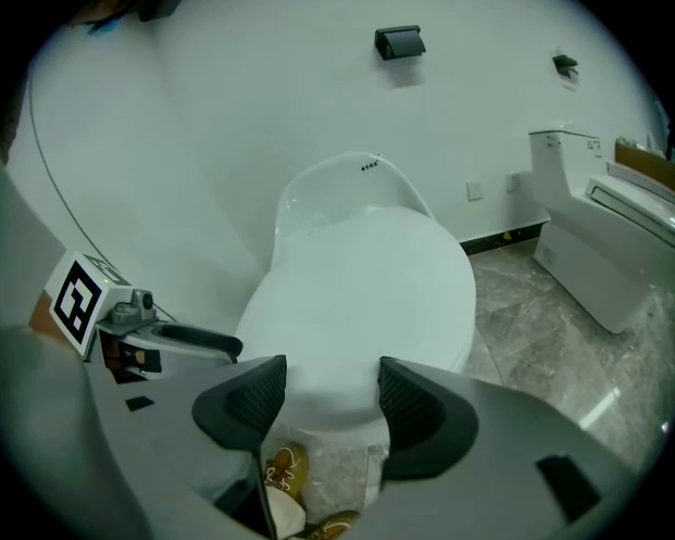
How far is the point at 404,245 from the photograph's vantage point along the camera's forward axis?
0.221 meters

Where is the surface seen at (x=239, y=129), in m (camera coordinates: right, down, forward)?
(-0.465, -0.676, 0.573)

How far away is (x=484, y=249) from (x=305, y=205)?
2.999ft

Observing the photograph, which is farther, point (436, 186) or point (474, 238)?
point (474, 238)

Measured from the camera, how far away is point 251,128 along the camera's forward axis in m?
0.571

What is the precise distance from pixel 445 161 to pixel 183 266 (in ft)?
4.072

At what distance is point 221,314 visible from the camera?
0.712m

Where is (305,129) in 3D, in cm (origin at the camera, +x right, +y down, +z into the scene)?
(-13.1, -59.9, 56.9)

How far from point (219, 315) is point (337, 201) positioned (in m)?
0.772

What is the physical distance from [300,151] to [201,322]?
2.950 feet

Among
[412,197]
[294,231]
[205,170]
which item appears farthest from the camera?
[205,170]

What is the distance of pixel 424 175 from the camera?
0.609 m

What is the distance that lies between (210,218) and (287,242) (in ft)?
2.065

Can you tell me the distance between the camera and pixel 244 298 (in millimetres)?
860

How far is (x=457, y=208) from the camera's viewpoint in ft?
2.147

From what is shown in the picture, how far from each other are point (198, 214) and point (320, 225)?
2.281 ft

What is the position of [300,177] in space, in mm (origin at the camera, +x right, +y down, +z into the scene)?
(-109, -275, 444)

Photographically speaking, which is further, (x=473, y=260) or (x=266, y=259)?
(x=266, y=259)

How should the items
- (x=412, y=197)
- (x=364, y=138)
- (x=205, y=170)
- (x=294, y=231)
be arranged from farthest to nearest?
(x=205, y=170), (x=364, y=138), (x=294, y=231), (x=412, y=197)

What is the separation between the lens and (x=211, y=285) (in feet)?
2.289

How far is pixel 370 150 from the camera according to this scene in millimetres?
593

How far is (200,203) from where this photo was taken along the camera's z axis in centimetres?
67.2

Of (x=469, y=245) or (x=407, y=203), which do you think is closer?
(x=407, y=203)
